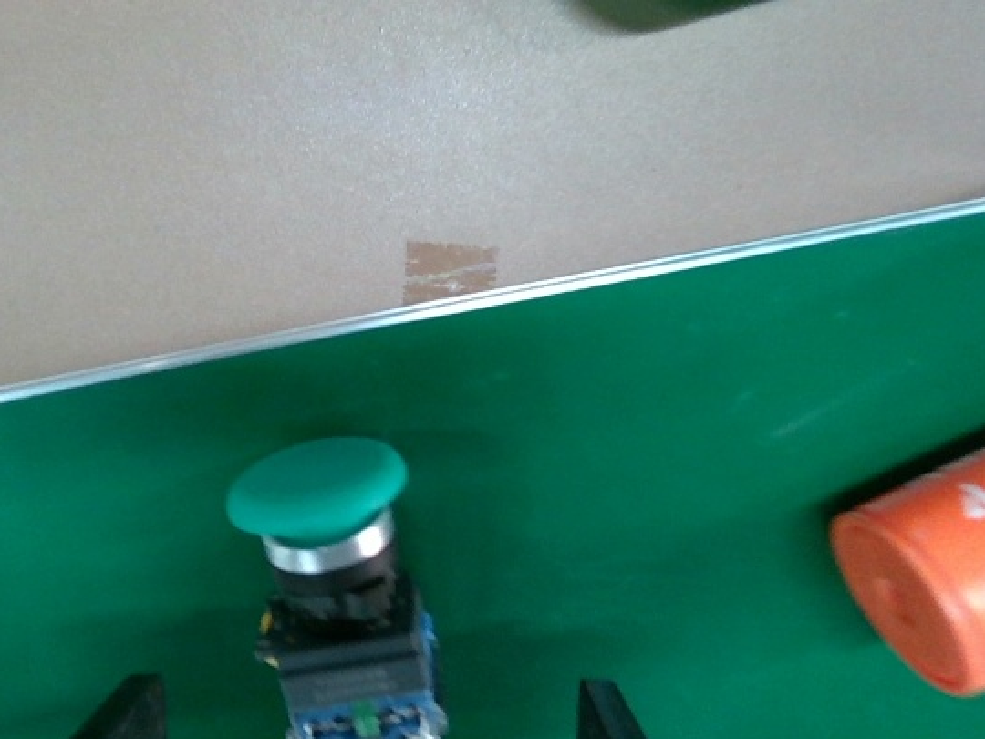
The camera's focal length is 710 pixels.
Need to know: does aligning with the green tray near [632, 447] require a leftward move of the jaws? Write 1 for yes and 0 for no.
0
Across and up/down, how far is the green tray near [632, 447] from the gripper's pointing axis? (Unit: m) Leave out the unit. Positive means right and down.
(0.061, -0.057)
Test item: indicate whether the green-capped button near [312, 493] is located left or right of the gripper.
left
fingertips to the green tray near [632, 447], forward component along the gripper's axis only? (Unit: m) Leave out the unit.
0.012
